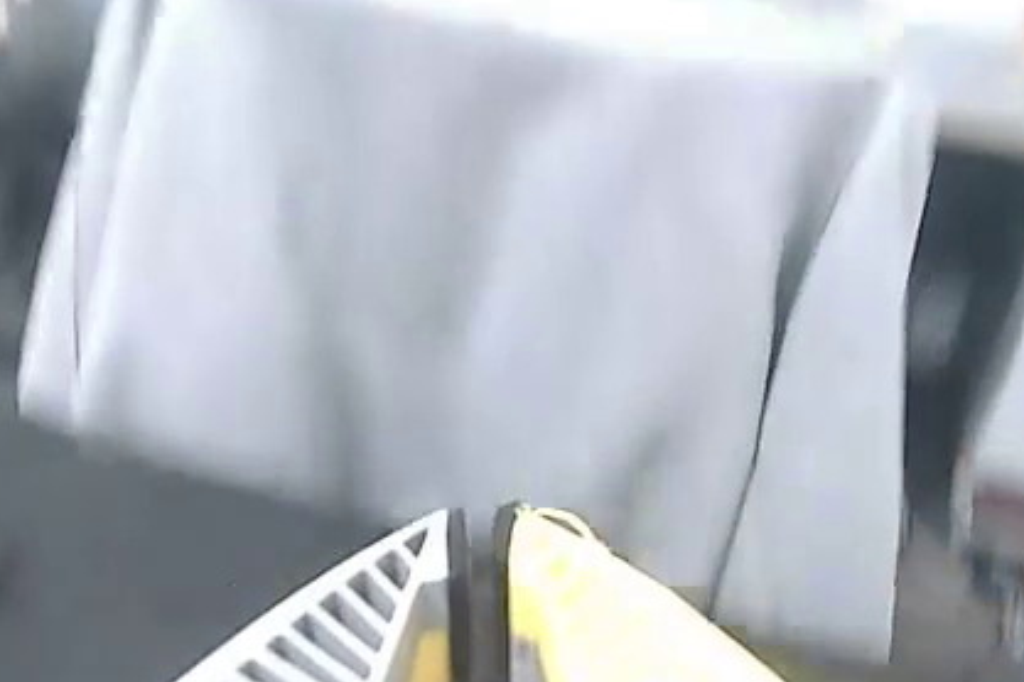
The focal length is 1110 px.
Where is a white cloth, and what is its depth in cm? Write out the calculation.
Location: (416, 239)
Opposite edges: (70, 165), (899, 353)
Size in the image = √((899 − 70)² + (353 − 165)²) = 850 px
Physical size ≈ 49.5 cm
Distance from the camera = focal length × physical size / size in the image = 1110 × 49.5 / 850 = 64.6 cm
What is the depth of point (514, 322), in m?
0.65
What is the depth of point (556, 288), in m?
0.64
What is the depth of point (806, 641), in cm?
53.5
